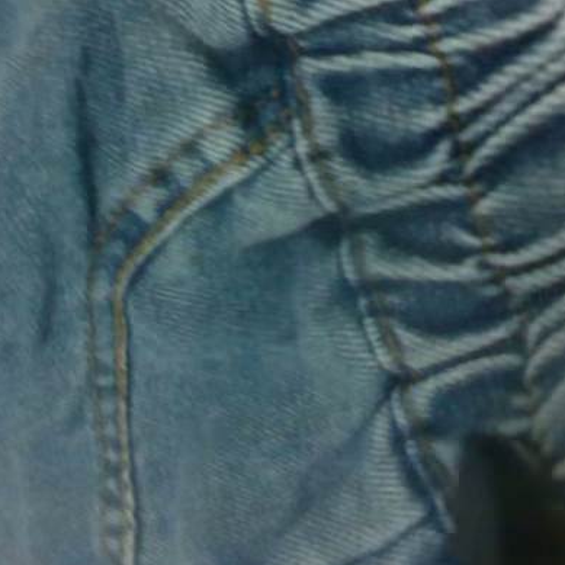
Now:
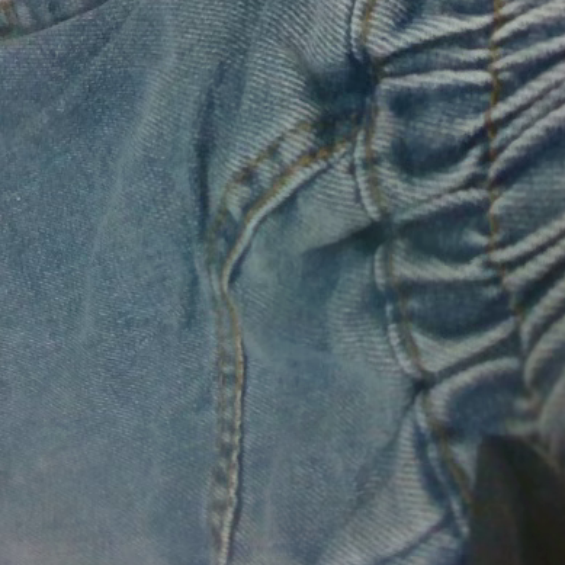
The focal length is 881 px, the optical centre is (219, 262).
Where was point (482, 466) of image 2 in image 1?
on the gripper
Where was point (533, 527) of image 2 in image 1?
on the gripper
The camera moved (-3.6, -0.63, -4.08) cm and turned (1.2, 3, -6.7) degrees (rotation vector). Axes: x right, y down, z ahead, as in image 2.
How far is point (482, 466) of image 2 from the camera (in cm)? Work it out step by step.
Match in image 1: it moves with the camera, so can't triangulate
Depth ~ 11.8 cm
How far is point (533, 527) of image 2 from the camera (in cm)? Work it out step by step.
Match in image 1: it moves with the camera, so can't triangulate
Depth ~ 9.8 cm
